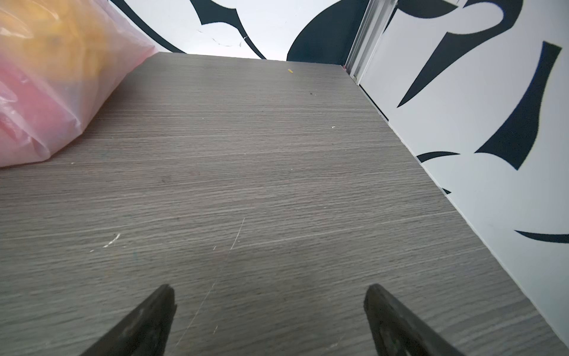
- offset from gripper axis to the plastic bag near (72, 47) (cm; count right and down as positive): -16, -10
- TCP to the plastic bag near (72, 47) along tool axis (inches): 5
